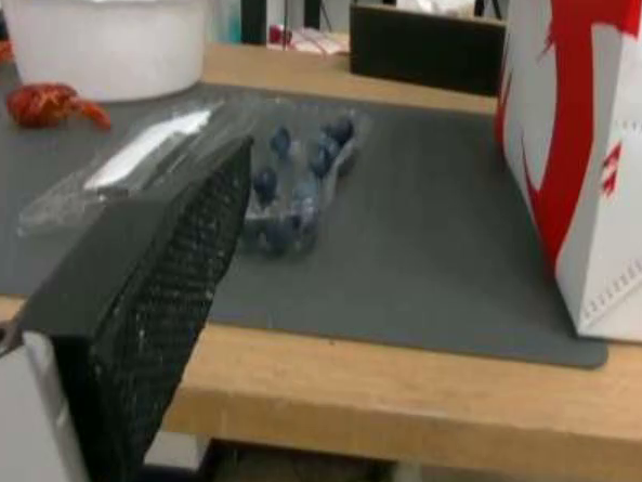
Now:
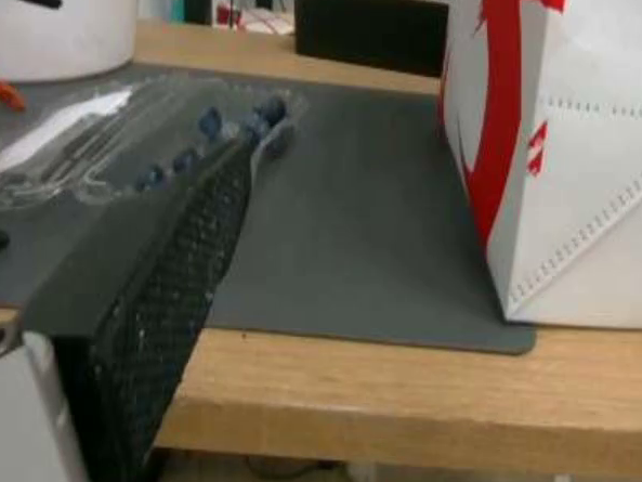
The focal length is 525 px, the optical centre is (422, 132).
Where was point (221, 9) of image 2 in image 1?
[273, 29]
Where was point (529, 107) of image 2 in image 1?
[603, 130]
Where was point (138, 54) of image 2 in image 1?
[205, 75]
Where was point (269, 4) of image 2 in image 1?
[316, 25]
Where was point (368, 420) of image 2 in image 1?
[454, 426]
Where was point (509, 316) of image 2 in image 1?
[581, 332]
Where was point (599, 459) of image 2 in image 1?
out of view
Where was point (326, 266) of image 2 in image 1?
[399, 280]
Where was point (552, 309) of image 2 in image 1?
[625, 325]
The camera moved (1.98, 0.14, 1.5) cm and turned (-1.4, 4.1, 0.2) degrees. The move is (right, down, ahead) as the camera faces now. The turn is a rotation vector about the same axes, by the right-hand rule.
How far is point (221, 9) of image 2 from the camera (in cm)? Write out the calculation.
Match in image 1: (273, 29)
Lens distortion: small, but non-square pixels can throw off triangulation
Depth ~ 116.0 cm
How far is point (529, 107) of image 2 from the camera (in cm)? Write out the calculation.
Match in image 1: (603, 130)
Lens distortion: small
Without the rotation = (603, 130) rotated by (1.4, -4.1, -0.2) degrees = (562, 117)
Shift in x = 562 - 529 = 33 px
Pixels from centre = 562 - 422 = 140 px
Depth = (focal length * move right - pixels from centre * move ahead) / shift = (525 * 1.98 - 140 * 1.5) / 33 = (1039.5 - 210) / 33 = 829.5 / 33 = 25.1 cm
